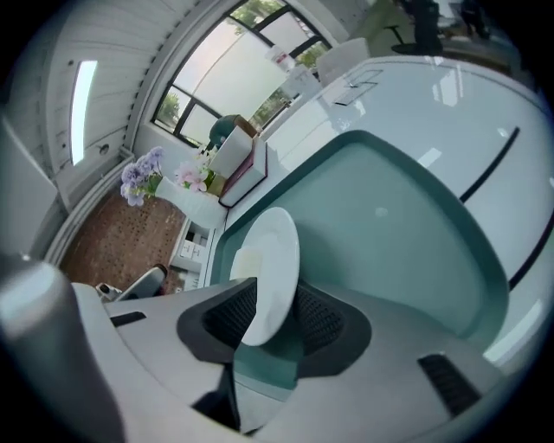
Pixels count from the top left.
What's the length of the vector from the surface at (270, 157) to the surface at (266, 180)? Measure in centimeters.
8.7 centimeters
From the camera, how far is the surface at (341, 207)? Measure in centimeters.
13.0 centimeters
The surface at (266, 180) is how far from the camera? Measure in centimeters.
29.0 centimeters
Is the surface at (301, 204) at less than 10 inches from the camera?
yes
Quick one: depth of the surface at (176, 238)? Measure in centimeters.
234.5 centimeters
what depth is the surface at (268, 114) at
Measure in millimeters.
2247 millimeters
